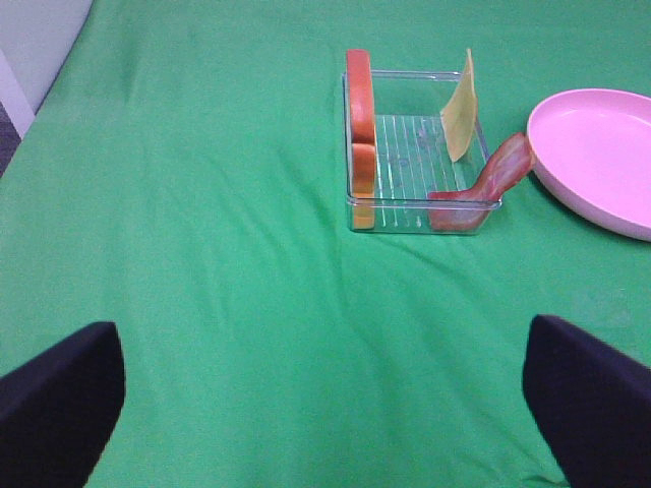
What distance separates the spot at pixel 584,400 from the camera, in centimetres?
roughly 9.8 cm
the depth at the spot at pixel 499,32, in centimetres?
roughly 69.7 cm
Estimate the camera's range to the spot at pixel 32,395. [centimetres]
roughly 8.5 cm
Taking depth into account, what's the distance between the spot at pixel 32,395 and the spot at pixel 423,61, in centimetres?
roughly 63.2 cm
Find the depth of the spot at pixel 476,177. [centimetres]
roughly 47.0 cm
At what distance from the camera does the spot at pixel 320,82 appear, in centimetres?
roughly 60.6 cm
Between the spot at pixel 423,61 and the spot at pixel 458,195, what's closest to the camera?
the spot at pixel 458,195
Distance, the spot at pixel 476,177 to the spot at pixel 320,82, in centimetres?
roughly 23.6 cm
